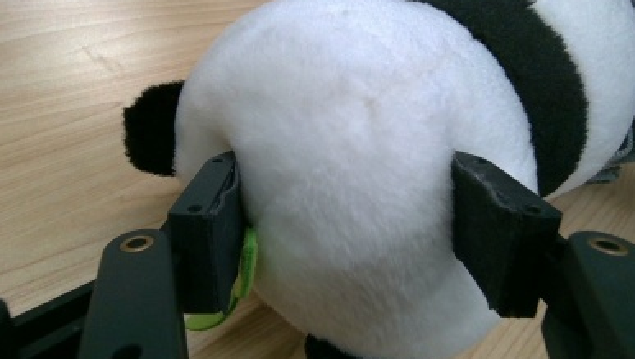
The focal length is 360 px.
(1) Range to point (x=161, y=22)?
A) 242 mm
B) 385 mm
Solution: A) 242 mm
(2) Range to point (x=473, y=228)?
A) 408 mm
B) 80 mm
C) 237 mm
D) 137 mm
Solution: B) 80 mm
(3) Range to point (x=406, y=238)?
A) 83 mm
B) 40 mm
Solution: A) 83 mm
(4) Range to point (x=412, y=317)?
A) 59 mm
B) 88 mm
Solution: B) 88 mm
